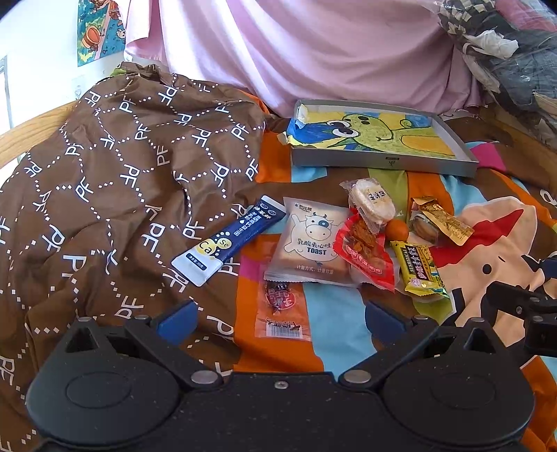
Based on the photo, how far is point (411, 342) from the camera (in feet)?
0.244

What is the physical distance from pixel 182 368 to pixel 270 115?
0.550 meters

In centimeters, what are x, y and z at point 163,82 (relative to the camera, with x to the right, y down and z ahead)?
(-22.6, -30.3, 39.7)

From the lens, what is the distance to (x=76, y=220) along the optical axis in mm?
235

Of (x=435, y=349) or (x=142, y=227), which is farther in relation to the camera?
(x=142, y=227)

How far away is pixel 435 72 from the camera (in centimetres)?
51.8

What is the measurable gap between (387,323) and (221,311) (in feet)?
0.528

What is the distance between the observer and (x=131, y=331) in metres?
0.077

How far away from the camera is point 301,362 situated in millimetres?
200

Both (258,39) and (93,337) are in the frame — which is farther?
(258,39)

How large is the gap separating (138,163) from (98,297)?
0.713 ft

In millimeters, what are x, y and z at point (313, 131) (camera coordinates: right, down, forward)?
(66, -226, 508)

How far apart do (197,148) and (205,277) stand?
207mm

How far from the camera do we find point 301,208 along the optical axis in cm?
34.2

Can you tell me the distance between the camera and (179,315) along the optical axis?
10.9 cm

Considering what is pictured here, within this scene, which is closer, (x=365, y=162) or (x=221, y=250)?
(x=221, y=250)

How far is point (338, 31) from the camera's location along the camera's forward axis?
1.566ft

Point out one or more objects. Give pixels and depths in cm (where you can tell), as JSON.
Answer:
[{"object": "orange clear-wrapped strip", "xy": [282, 309]}, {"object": "red packet", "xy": [366, 257], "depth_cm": 28.8}, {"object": "blue stick sachet", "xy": [228, 240], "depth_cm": 30.2}, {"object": "toast packet", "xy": [310, 243], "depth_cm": 31.0}]
